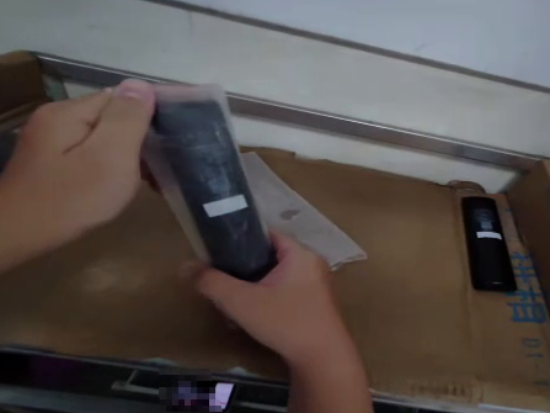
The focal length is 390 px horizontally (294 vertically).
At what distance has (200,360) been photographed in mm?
317

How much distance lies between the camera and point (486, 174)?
18.45 inches

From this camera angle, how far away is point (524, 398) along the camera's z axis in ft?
0.883

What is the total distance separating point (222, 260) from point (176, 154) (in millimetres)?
101

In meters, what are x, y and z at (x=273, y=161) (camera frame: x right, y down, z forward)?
(0.002, -0.078, 0.515)

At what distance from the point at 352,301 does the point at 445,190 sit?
0.246 m

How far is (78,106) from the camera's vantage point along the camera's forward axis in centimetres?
22.8

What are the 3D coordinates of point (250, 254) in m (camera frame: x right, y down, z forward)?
(-0.014, 0.043, 0.291)

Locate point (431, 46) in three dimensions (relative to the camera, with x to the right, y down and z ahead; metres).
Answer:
(0.159, -0.222, 0.364)

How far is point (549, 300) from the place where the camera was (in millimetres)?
318

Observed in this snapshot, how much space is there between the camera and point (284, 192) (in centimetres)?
45.2

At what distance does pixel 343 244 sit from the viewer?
1.256 ft

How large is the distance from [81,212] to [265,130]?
303 mm

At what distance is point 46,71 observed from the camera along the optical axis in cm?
50.3

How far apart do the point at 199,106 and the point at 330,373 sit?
0.231m

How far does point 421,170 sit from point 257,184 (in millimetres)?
214

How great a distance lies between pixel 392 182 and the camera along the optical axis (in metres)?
0.488
